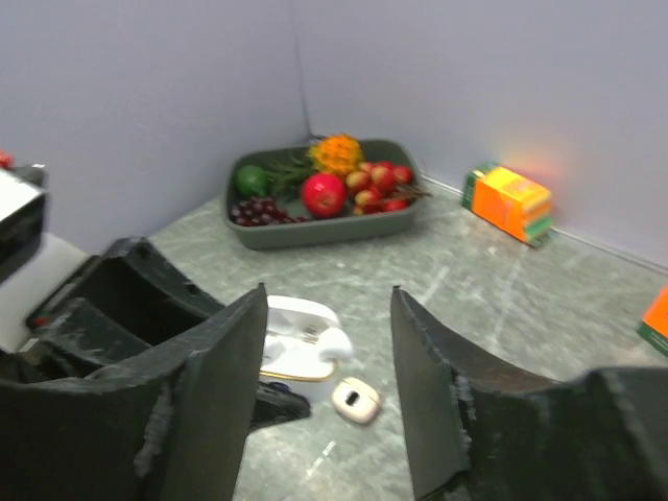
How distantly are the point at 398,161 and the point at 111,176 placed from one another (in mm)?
522

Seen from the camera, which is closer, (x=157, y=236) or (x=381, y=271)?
(x=381, y=271)

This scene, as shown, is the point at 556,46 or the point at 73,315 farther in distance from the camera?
the point at 556,46

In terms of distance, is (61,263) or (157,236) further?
(157,236)

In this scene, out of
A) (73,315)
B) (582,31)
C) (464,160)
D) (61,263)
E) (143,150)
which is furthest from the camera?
(464,160)

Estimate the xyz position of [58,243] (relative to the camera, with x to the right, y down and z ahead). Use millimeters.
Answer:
(-138, -2, 199)

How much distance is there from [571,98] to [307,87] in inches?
22.02

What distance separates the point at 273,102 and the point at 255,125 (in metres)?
0.068

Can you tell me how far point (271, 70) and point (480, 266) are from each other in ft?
1.911

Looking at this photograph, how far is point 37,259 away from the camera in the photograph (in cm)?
18.4

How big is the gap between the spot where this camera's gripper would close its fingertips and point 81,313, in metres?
0.109

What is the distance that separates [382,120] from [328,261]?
0.355 m

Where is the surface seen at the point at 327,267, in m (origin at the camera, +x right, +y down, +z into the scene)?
(-0.024, 0.032, 0.674)

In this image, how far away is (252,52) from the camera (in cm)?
80.4

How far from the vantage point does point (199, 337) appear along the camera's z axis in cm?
9.7

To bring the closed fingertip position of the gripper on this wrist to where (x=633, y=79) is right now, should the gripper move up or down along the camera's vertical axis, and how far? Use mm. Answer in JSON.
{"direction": "up", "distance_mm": 241}

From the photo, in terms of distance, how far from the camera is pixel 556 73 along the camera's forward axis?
596 millimetres

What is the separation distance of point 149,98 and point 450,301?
1.945 ft

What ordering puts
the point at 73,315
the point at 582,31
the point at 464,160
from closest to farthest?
the point at 73,315
the point at 582,31
the point at 464,160

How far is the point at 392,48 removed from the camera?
746 mm

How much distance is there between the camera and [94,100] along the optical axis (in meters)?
0.623

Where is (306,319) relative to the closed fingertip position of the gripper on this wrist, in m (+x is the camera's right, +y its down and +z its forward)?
(-0.013, 0.018, 0.060)

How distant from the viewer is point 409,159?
78.2 centimetres

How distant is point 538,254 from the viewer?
0.671m

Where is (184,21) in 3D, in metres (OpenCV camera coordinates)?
(-0.263, -0.379, 0.678)

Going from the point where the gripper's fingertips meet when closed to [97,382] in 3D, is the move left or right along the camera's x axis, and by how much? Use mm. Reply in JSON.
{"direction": "left", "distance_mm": 35}

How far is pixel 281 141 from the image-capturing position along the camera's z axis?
3.162 ft
